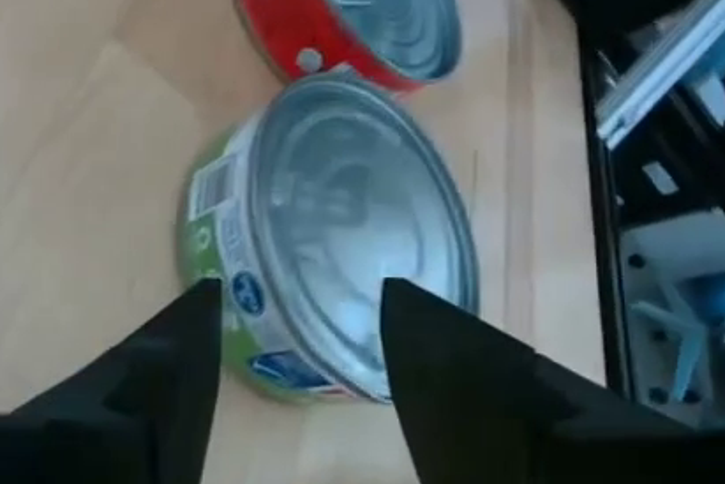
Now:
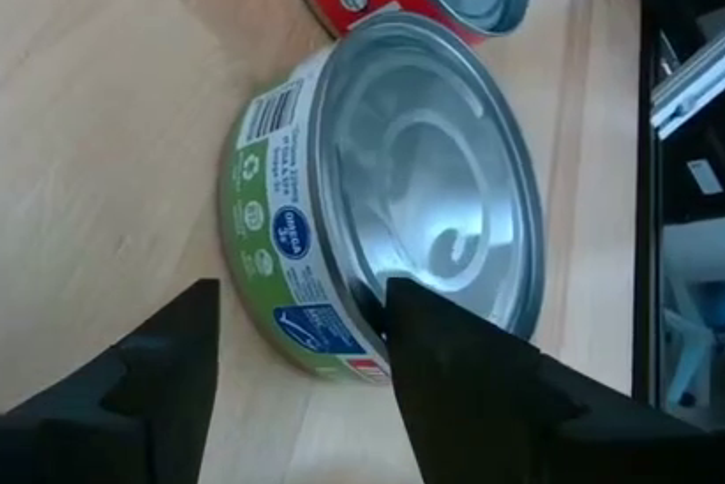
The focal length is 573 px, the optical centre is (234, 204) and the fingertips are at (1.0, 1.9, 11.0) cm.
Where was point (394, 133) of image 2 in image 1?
[327, 179]
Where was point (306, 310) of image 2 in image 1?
[272, 356]
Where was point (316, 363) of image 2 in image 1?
[292, 396]
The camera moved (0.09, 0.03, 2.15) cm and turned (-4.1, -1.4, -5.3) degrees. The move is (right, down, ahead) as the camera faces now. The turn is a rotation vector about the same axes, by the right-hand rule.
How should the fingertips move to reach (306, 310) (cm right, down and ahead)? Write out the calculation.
Match in image 1: (272, 356)
Lens distortion: too large to triangulate
Depth by eye: about 11.1 cm
Right of the camera = (x - centre x) * depth / focal length = (306 - 234) * 11.1 / 573 = 1.4 cm
Down from the camera = (y - centre y) * depth / focal length = (310 - 204) * 11.1 / 573 = 2.1 cm
From the fingertips = (right, down, depth) - fingertips = (1.4, 2.1, 11.1) - (1.0, 1.9, 11.0) = (0.4, 0.2, 0.1) cm
Would the fingertips close on that exact spot? yes
